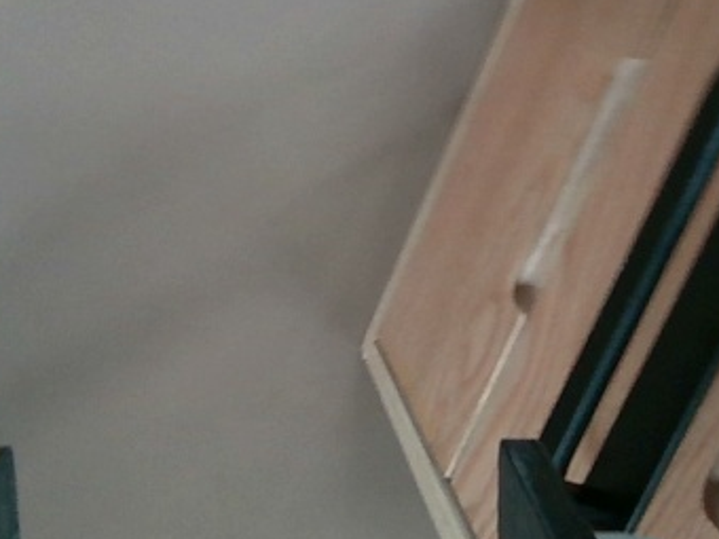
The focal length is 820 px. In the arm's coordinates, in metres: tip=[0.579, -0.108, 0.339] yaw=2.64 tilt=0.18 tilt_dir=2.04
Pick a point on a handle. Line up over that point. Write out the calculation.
Handle: at (709, 271)
Spot straight below the gripper: (204, 100)
Offset right in the image: about 0.154 m
Offset up in the image: about -0.013 m
Image right, in the arm's axes = (cos(yaw), sin(yaw)) = (cos(2.64), sin(2.64)) = (-0.877, 0.481)
Image up, in the arm's axes = (-sin(yaw), cos(yaw)) = (-0.481, -0.877)
Move = offset right * image right + offset up * image up = 0.154 * (-0.877, 0.481) + (-0.013) * (-0.481, -0.877) = (-0.129, 0.085) m
Target = tip + move = (0.579, -0.108) + (-0.129, 0.085) = (0.450, -0.023) m
Distance to move = sqrt((-0.129)^2 + 0.085^2) = 0.154 m
Lined up to begin with (within 0.02 m)? 0.154 >= 0.02, so no
